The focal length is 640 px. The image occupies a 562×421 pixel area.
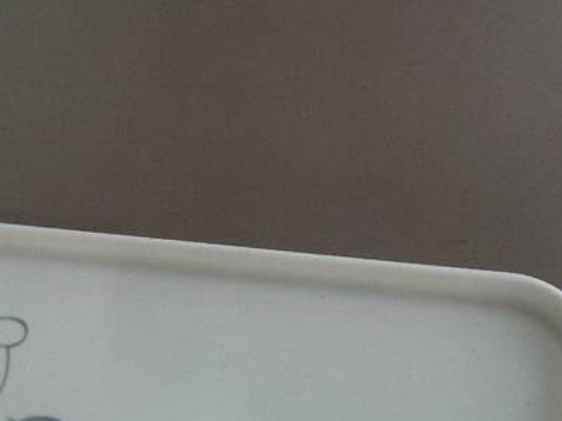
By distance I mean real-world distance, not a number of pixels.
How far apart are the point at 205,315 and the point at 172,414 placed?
3.8 cm

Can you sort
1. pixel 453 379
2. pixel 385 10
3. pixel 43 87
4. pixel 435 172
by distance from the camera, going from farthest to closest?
pixel 43 87 → pixel 385 10 → pixel 435 172 → pixel 453 379

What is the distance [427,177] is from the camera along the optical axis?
245 mm

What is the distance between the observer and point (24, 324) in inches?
10.49

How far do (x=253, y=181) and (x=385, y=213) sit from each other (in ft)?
0.181

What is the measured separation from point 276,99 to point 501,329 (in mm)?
127

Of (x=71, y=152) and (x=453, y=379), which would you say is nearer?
(x=453, y=379)

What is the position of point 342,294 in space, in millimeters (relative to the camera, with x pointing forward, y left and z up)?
(239, -23, -32)

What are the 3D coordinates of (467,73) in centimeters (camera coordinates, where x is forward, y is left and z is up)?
(25.1, -7.4, 5.4)

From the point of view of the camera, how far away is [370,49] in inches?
10.40

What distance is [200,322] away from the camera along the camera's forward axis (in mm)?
249

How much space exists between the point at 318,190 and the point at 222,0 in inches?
3.85

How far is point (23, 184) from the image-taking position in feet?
0.936

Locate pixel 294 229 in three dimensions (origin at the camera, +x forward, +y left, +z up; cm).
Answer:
(25.2, -0.6, -0.7)

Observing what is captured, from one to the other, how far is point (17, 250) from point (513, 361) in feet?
0.659

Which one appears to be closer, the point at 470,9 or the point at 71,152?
the point at 470,9

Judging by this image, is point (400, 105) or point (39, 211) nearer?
point (400, 105)

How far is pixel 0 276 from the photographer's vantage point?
0.901 feet

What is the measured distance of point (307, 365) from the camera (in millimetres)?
235

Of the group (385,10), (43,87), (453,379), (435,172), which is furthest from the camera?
(43,87)

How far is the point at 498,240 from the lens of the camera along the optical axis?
232 mm

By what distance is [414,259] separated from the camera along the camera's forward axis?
0.779ft

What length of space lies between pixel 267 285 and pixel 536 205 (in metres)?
0.105
